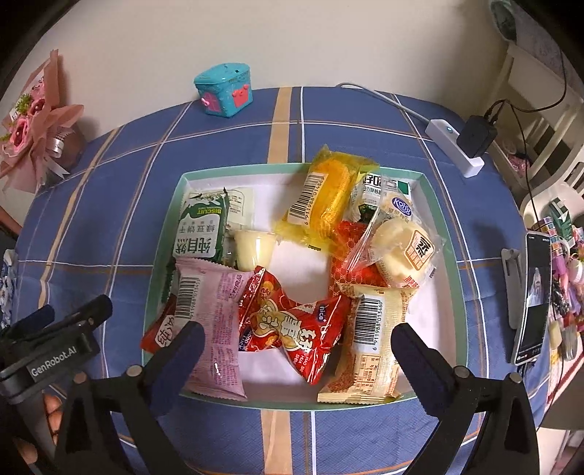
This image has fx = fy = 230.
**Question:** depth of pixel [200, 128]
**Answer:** Pixel [200, 128] sits about 310 mm away.

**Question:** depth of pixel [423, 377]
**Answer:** Pixel [423, 377] sits about 69 mm away.

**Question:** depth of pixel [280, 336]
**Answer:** Pixel [280, 336] sits about 146 mm away.

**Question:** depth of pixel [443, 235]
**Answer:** Pixel [443, 235] sits about 199 mm away.

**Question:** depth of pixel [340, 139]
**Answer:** Pixel [340, 139] sits about 284 mm away.

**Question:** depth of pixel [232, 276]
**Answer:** Pixel [232, 276] sits about 162 mm away.

